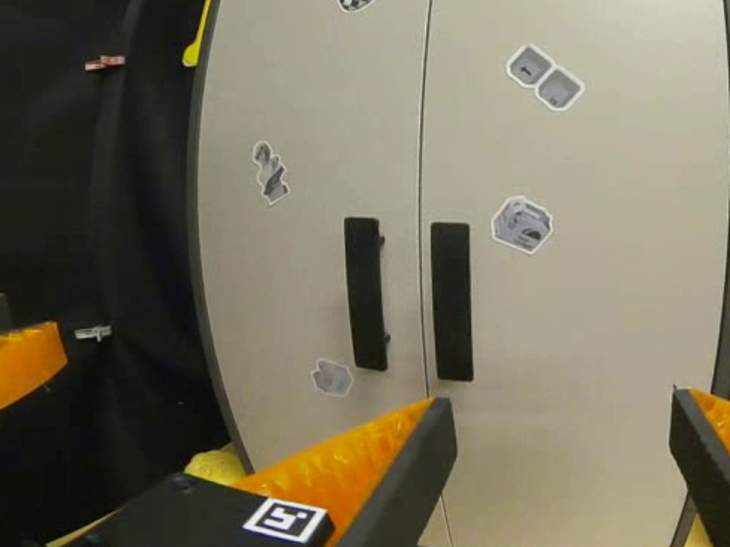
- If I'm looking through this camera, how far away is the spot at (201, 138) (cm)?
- The range from the camera to the spot at (201, 138) is 43.8 cm.
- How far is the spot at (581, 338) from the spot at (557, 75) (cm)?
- The real-world distance between the spot at (581, 338) and the spot at (557, 75) is approximately 23.7 cm.
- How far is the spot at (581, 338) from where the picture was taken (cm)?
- Seen from the camera, the spot at (581, 338) lies at a depth of 34.9 cm.
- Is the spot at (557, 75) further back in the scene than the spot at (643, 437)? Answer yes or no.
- No.
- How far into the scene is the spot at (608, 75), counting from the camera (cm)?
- The camera sees the spot at (608, 75) at a depth of 29.3 cm.
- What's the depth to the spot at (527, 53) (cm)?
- In this image, the depth of the spot at (527, 53) is roughly 31.1 cm.
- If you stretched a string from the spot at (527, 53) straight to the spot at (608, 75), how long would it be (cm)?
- The Euclidean distance from the spot at (527, 53) to the spot at (608, 75) measures 6.7 cm.
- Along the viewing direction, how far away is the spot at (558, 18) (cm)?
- Measured from the camera, the spot at (558, 18) is 29.6 cm away.
